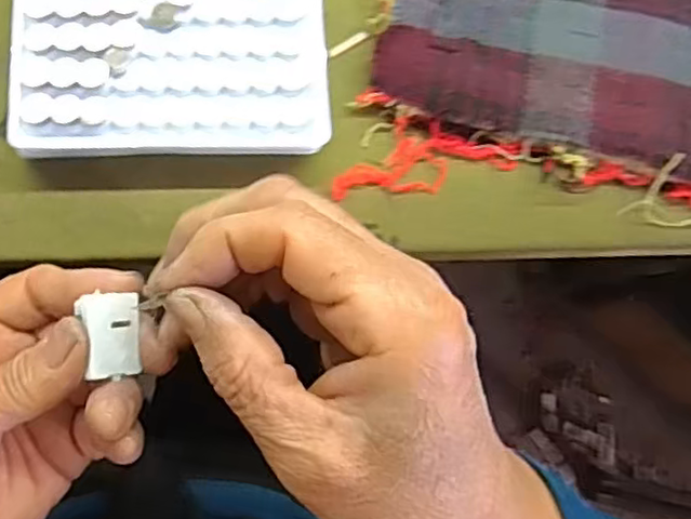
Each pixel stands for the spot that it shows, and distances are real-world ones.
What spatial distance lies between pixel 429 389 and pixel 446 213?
153 millimetres

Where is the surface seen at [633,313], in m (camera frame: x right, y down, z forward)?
(0.364, 0.066, 1.059)

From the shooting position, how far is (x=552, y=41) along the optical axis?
0.331 m

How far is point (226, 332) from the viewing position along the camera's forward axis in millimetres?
189

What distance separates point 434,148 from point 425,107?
0.019 m

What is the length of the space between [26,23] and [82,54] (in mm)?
28

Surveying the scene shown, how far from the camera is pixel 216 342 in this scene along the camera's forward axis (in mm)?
189

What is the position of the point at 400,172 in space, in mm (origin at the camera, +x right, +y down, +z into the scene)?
(21, -39, 318)

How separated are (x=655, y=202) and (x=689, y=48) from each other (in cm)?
7.0

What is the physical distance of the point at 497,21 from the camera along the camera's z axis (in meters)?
0.328

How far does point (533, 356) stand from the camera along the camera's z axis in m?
1.155

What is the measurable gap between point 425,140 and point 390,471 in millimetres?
171

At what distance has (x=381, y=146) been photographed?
12.60 inches

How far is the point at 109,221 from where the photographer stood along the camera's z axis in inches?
11.19

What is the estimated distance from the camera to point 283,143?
295 millimetres

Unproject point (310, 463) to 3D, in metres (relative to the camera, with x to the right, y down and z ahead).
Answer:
(-0.011, 0.052, 0.189)

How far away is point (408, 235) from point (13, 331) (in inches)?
6.62

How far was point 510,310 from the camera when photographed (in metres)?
1.124

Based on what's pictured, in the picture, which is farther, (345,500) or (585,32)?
(585,32)

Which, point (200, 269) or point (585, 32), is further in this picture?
point (585, 32)
